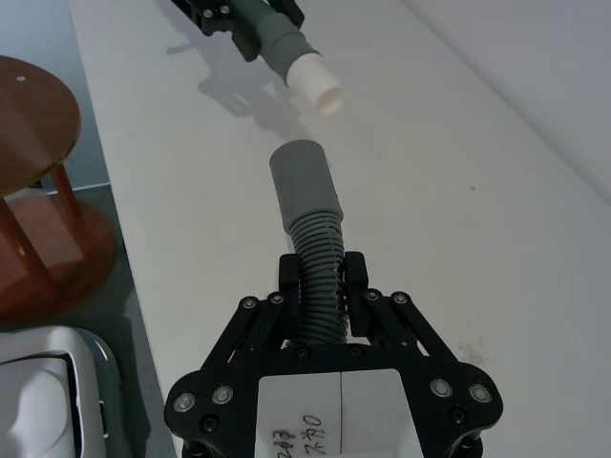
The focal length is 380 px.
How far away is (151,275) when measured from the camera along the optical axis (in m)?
0.271

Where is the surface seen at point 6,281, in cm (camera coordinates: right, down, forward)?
(-83.7, 14.7, 103.2)

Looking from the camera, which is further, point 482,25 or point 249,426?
point 482,25

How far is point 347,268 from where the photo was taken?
0.527 ft

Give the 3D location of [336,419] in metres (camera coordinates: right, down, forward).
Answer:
(0.008, 0.051, 0.100)

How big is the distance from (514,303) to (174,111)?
351 mm

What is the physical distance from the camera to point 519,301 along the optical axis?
0.299 metres

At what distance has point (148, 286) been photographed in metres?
0.266

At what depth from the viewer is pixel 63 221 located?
115.5 cm

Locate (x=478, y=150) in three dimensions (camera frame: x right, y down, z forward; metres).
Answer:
(0.180, -0.083, 0.392)

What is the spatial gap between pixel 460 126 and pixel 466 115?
0.86 inches

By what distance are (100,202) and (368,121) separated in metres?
1.095

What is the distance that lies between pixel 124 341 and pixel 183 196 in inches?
32.87

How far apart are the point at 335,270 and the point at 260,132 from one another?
238 millimetres

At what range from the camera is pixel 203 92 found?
1.270 ft

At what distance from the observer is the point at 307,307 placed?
0.518 ft

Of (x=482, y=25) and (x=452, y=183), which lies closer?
(x=452, y=183)

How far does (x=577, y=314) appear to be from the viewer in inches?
11.77

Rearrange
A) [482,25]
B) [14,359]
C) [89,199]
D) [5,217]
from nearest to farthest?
[482,25]
[14,359]
[5,217]
[89,199]

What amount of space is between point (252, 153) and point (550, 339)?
29.1cm

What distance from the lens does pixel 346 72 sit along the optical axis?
1.423ft

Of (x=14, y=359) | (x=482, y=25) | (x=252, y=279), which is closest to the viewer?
(x=252, y=279)

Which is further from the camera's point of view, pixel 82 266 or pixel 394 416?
pixel 82 266
